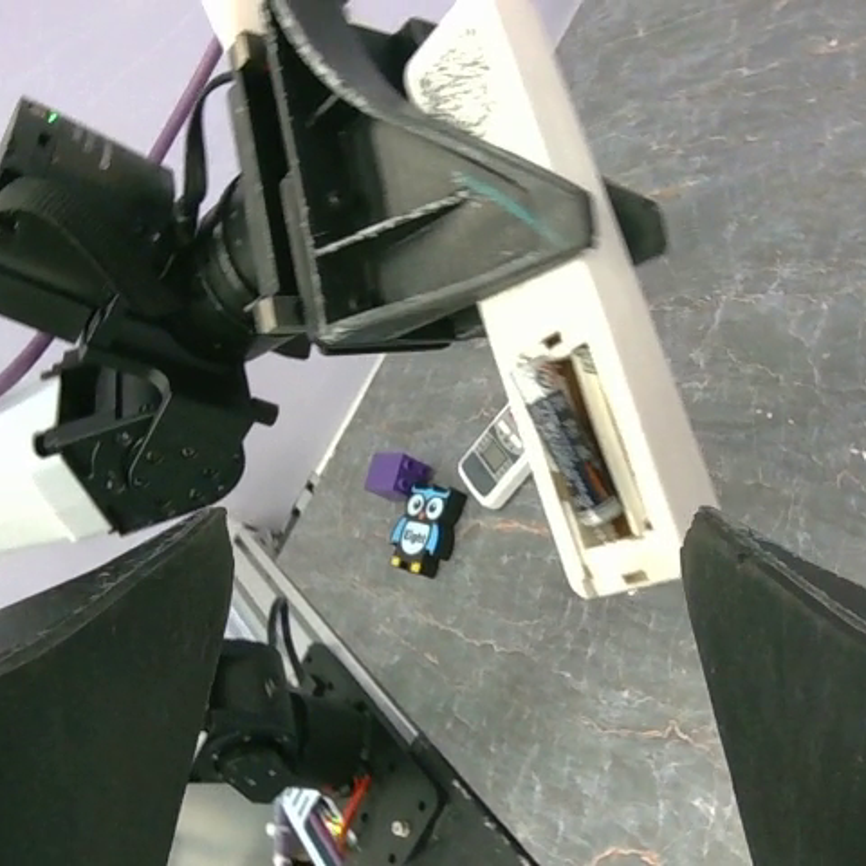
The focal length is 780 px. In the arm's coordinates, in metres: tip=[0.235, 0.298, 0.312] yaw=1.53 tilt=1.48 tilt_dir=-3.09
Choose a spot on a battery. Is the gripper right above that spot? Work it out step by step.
Battery: pixel (561, 432)
Going straight down, the gripper lands at: (600, 590)
Gap right in the picture ≈ 0.006 m (measured in the arm's xy plane; from this camera angle, the point appears left of the landing spot)
Gap up in the picture ≈ 0.032 m
Picture right, in the arm's axes = (cos(yaw), sin(yaw)) = (cos(1.53), sin(1.53)) = (0.041, 0.999)
Picture up, in the arm's axes = (-sin(yaw), cos(yaw)) = (-0.999, 0.041)
Move = gap right · picture right + gap up · picture up = 0.006 · (0.041, 0.999) + 0.032 · (-0.999, 0.041) = (-0.032, 0.007) m
Goal = tip + move = (0.235, 0.298) + (-0.032, 0.007) = (0.203, 0.305) m
Distance to move = √((-0.032)² + 0.007²) = 0.033 m
Lined up (within 0.02 m)? 0.033 ≥ 0.02, so no
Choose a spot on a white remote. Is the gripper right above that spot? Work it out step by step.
White remote: pixel (493, 468)
Going straight down, the gripper lands at: (600, 590)
Gap right in the picture ≈ -0.228 m
Gap up in the picture ≈ 0.217 m
Picture right, in the arm's axes = (cos(yaw), sin(yaw)) = (cos(1.53), sin(1.53)) = (0.041, 0.999)
Picture up, in the arm's axes = (-sin(yaw), cos(yaw)) = (-0.999, 0.041)
Move = gap right · picture right + gap up · picture up = -0.228 · (0.041, 0.999) + 0.217 · (-0.999, 0.041) = (-0.226, -0.219) m
Goal = tip + move = (0.235, 0.298) + (-0.226, -0.219) = (0.009, 0.079) m
Distance to move = √((-0.226)² + (-0.219)²) = 0.315 m
Lined up (within 0.02 m)? 0.315 ≥ 0.02, so no
